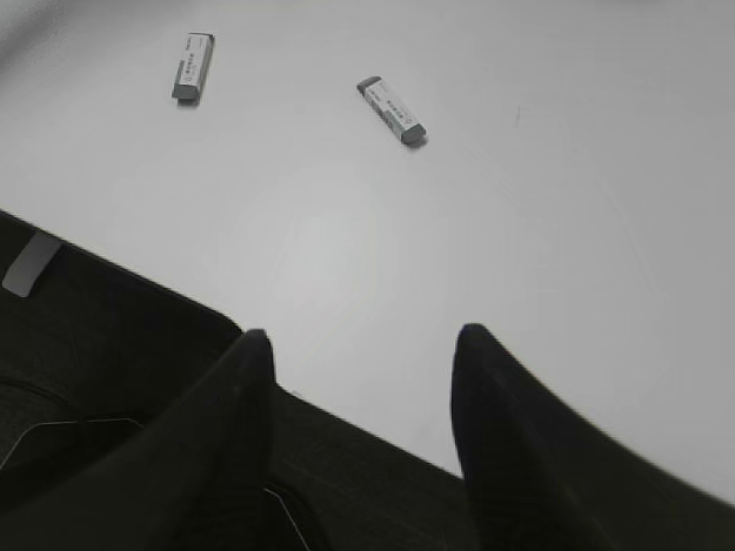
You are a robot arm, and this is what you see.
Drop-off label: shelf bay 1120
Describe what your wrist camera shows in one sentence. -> Two dark gripper fingers reach over a white tabletop holding two small grey-and-white labelled blocks, with a dark floor and some cables visible beyond the table's edge.
How much distance separates the camera from pixel <185, 466>, in cm? -> 7
If you measured from the camera, would pixel <265, 146> or pixel <713, 409> be closer? -> pixel <713, 409>
Determine the distance from the loose erasers seen at <194, 65> to pixel <387, 341>. I need it in cm. -> 24
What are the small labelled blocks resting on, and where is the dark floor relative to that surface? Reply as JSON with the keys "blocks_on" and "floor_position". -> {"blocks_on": "white tabletop", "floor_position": "below the tabletop"}
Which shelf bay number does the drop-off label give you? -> Bay 1120
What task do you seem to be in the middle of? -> Possibly picking up small blocks
